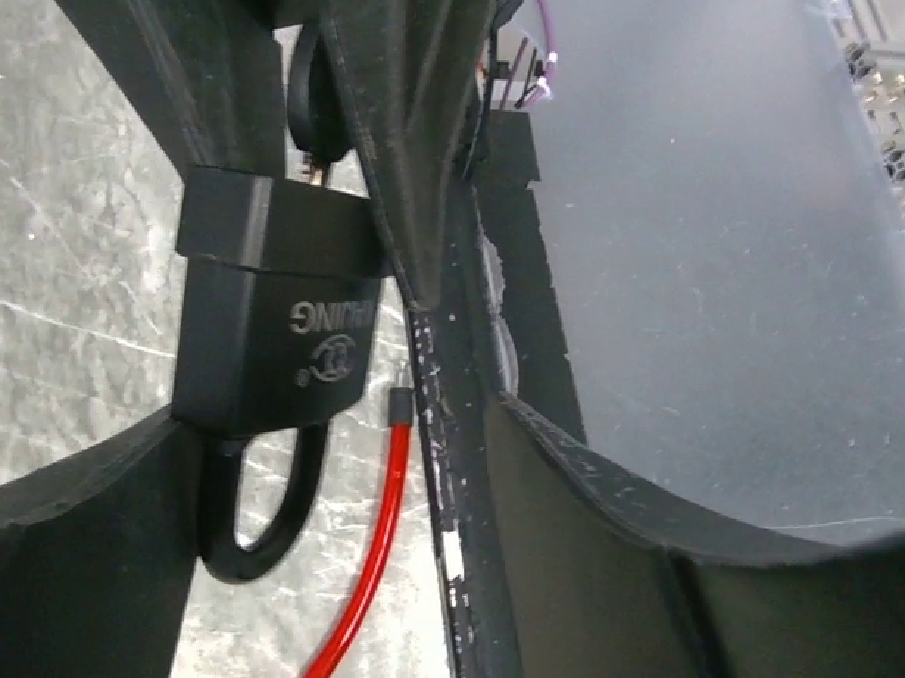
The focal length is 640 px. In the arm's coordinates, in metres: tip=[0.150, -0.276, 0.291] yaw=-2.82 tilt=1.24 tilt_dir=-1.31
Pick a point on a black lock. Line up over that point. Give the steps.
Black lock: at (278, 243)
Spot straight below the gripper: (353, 403)
Gap right in the image ≈ -0.021 m
Gap up in the image ≈ 0.016 m
Image right, in the arm's axes = (cos(yaw), sin(yaw)) = (cos(-2.82), sin(-2.82)) = (-0.949, -0.316)
Image up, in the arm's axes = (-sin(yaw), cos(yaw)) = (0.316, -0.949)
Move = gap right × image right + gap up × image up = -0.021 × (-0.949, -0.316) + 0.016 × (0.316, -0.949) = (0.025, -0.009) m
New position = tip + move = (0.150, -0.276) + (0.025, -0.009) = (0.175, -0.285) m
Distance to move = √(0.025² + (-0.009)²) = 0.027 m
Lined up before moving (within 0.02 m)? 0.027 ≥ 0.02, so no
